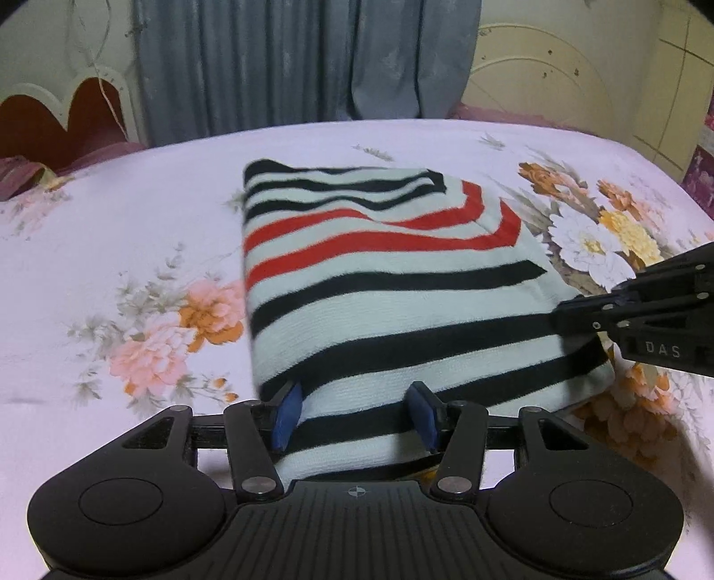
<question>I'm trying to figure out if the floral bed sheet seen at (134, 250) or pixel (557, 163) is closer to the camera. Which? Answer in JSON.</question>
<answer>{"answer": "floral bed sheet seen at (134, 250)"}</answer>
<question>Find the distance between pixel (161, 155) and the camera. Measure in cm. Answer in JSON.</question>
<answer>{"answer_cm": 41.4}</answer>
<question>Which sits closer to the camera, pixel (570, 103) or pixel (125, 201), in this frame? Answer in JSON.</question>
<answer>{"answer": "pixel (125, 201)"}</answer>
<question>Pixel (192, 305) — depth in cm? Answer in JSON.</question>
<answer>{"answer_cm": 22.6}</answer>
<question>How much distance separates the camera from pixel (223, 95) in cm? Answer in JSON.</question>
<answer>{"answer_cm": 108.5}</answer>
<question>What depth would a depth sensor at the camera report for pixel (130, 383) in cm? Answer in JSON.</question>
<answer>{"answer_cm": 17.7}</answer>
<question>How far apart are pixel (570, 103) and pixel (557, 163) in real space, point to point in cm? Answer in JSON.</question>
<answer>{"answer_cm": 166.5}</answer>
